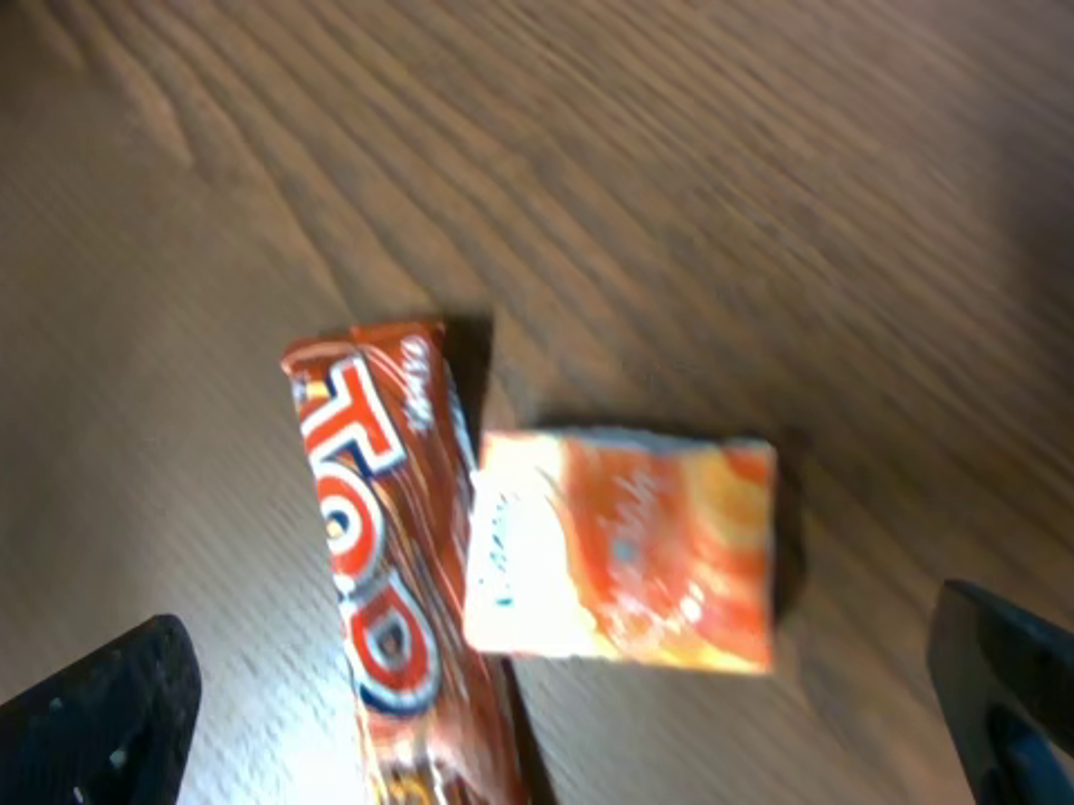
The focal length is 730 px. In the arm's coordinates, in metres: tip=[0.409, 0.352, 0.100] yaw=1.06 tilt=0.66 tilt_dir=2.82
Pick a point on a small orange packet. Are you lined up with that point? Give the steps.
Small orange packet: pixel (616, 548)
Going straight down, the gripper lands at: (589, 622)
Gap right in the picture ~ 0.006 m
Gap up in the picture ~ 0.016 m
Picture right, in the arm's axes = (cos(yaw), sin(yaw)) = (cos(1.06), sin(1.06)) = (0.489, 0.872)
Picture up, in the arm's axes = (-sin(yaw), cos(yaw)) = (-0.872, 0.489)
Move = gap right * picture right + gap up * picture up = 0.006 * (0.489, 0.872) + 0.016 * (-0.872, 0.489) = (-0.011, 0.013) m
Target = tip + move = (0.409, 0.352) + (-0.011, 0.013) = (0.398, 0.365) m
Length of the move = sqrt((-0.011)**2 + 0.013**2) = 0.017 m
Lined up (within 0.02 m)? 0.017 < 0.02, so yes
